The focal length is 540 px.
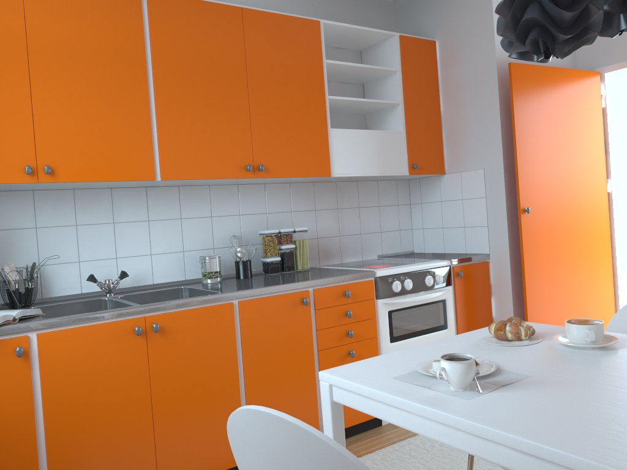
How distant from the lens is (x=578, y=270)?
139 inches

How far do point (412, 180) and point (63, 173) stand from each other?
2492 mm

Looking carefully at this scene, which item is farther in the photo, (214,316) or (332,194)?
(332,194)

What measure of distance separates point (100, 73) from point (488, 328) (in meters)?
1.99

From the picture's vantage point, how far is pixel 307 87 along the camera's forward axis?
3129 mm

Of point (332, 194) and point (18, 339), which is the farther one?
point (332, 194)

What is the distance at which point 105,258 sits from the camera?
9.29ft

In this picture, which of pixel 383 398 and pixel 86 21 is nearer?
pixel 383 398

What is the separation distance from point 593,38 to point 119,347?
1.94 m

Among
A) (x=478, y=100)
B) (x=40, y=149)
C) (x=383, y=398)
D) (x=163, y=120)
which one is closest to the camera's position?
(x=383, y=398)

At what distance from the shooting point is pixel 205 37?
2787mm

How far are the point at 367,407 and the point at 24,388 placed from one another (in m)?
1.39

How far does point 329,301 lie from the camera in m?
2.79

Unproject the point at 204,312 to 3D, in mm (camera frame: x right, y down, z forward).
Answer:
(-411, 371, 2412)

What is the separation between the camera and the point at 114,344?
219 cm

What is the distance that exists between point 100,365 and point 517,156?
2586mm

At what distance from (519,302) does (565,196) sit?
747mm

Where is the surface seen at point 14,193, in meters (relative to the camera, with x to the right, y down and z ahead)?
(-1.36, -0.17, 2.61)

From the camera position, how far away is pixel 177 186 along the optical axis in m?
3.06

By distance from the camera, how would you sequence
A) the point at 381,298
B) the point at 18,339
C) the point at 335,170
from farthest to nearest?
the point at 335,170, the point at 381,298, the point at 18,339

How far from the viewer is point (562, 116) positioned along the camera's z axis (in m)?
3.49

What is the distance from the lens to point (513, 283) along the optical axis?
3.40 m

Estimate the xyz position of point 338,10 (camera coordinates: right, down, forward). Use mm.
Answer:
(287, -1507, 3745)
